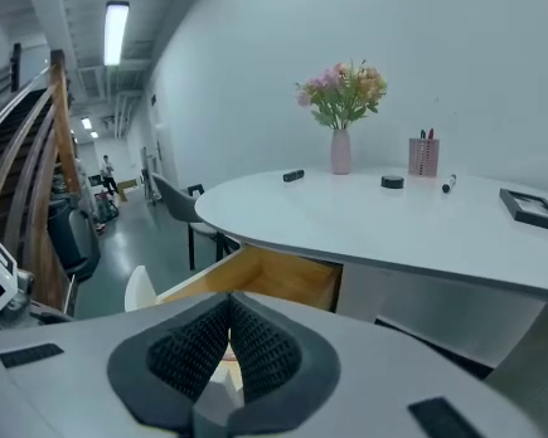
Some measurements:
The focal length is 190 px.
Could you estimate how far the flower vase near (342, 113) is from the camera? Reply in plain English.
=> The depth is 1.6 feet.
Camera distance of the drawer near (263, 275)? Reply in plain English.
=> It's roughly 1.7 feet from the lens.
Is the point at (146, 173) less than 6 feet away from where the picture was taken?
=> no
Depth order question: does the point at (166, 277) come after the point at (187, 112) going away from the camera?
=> no
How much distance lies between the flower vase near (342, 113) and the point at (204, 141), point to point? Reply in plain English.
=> They're about 4.5 feet apart.
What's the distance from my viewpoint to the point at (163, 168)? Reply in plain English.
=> Its depth is about 9.6 feet.
